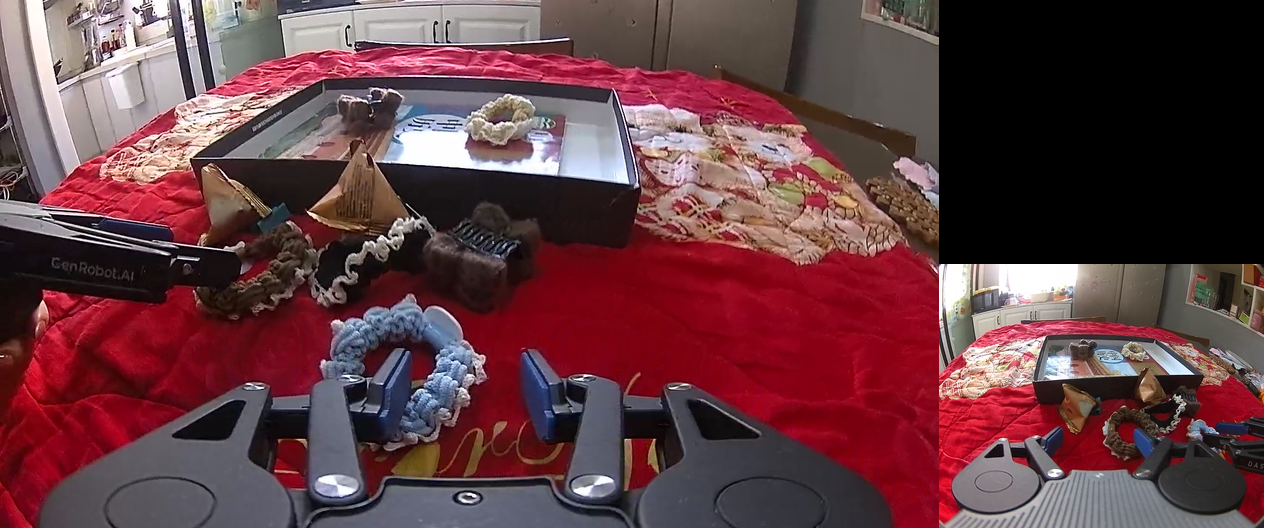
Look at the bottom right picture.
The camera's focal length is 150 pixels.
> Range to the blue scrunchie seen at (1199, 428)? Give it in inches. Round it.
7 inches
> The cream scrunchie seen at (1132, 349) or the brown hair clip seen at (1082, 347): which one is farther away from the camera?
the cream scrunchie
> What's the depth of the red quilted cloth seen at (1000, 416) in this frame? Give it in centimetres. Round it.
18 centimetres
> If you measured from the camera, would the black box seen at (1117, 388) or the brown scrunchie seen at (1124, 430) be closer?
the brown scrunchie
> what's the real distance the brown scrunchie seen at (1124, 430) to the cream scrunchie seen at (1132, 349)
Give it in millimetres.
252 millimetres
